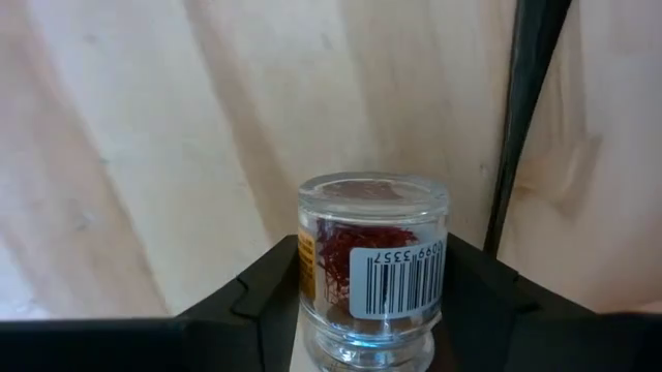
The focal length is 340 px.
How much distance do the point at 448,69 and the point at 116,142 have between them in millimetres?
114

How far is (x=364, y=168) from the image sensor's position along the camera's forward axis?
119 millimetres

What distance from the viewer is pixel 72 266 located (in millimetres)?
120

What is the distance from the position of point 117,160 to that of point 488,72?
0.13m

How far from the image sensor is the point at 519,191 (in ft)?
0.41

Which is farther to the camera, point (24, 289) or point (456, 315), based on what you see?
point (24, 289)

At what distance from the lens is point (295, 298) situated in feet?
0.29

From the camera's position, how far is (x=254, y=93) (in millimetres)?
110

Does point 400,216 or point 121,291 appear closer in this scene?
point 400,216

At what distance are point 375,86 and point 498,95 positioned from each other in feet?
0.14

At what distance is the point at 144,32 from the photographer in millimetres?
103

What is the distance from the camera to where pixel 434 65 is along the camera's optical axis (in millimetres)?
112

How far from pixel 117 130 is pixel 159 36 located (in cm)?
3.4

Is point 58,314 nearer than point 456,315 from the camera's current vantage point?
No

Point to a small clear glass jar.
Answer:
[373,271]

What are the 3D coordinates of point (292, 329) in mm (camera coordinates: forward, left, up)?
(87, 11, -37)

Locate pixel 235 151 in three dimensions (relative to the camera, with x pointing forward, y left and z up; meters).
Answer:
(0.114, 0.034, 0.013)

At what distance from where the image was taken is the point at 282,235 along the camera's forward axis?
0.404 ft
